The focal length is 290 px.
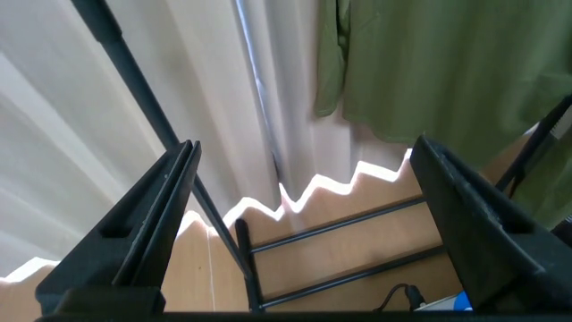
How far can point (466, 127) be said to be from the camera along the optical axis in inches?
19.79

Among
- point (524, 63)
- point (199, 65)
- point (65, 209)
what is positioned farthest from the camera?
point (65, 209)

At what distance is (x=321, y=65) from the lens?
0.61m

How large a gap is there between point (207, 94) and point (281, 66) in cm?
16.5

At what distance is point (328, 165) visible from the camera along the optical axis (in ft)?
3.02

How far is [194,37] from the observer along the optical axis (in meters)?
0.51

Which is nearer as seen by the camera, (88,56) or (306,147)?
(88,56)

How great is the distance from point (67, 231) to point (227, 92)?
63.5 cm

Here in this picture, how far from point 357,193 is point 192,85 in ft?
2.25

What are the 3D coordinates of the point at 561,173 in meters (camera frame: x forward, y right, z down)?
(0.466, 0.450, 0.024)

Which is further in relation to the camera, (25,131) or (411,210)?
(411,210)

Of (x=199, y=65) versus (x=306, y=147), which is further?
(x=306, y=147)

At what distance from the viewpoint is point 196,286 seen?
0.91 meters

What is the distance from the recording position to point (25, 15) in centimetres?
41.6

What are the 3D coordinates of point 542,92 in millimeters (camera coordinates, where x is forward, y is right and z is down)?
(399, 359, -93)

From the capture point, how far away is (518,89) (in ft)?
1.34

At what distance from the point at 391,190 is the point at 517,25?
71.7cm

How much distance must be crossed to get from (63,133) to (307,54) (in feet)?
1.73

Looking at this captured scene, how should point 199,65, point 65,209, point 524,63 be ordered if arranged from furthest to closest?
point 65,209
point 199,65
point 524,63

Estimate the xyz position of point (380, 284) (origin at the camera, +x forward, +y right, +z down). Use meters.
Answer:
(0.861, 0.286, 0.375)

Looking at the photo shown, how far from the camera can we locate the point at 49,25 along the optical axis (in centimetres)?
43.4

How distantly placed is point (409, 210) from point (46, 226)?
3.567 feet

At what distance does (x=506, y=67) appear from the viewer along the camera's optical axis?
1.317ft
